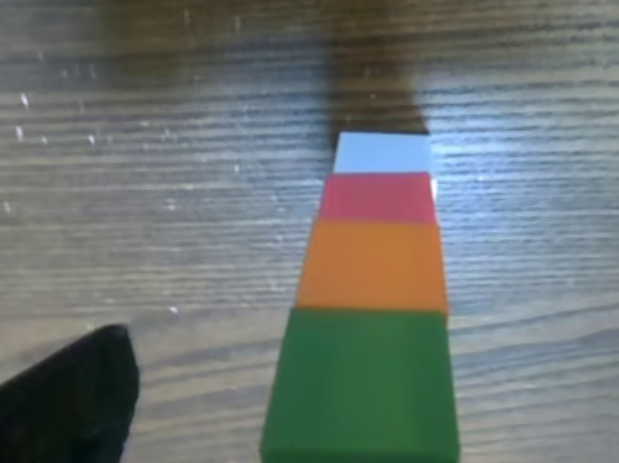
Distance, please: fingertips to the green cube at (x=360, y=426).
23 mm.
